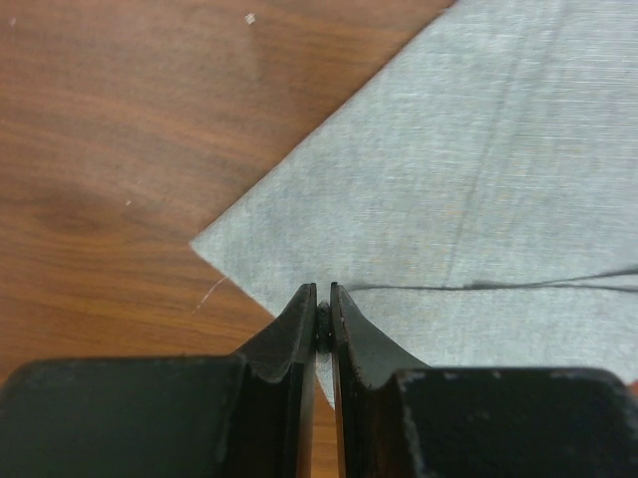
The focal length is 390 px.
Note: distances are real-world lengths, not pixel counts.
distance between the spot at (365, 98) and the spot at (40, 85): 0.16 m.
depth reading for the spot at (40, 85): 0.19 m.
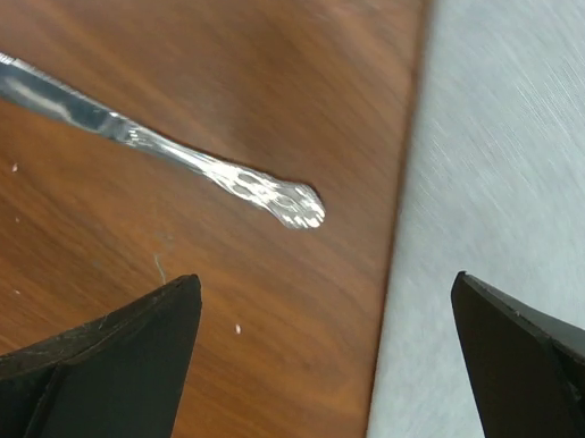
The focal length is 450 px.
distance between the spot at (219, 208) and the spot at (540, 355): 0.19 m.
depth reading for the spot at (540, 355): 0.08 m.
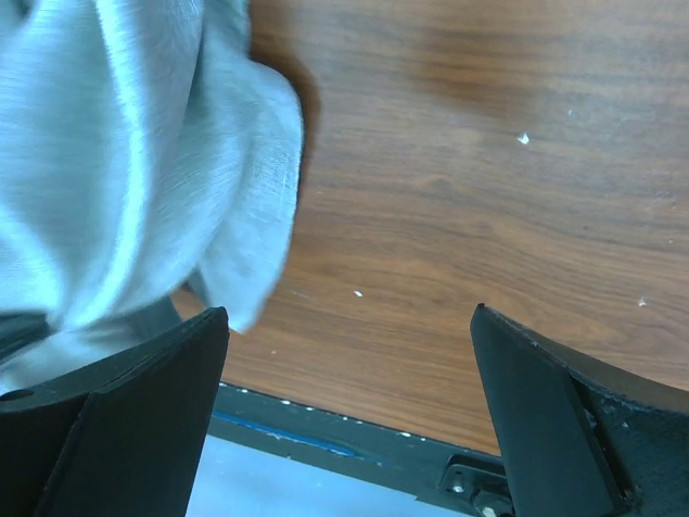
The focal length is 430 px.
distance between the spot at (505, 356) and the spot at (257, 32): 0.17 m.
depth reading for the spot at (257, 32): 0.19 m.
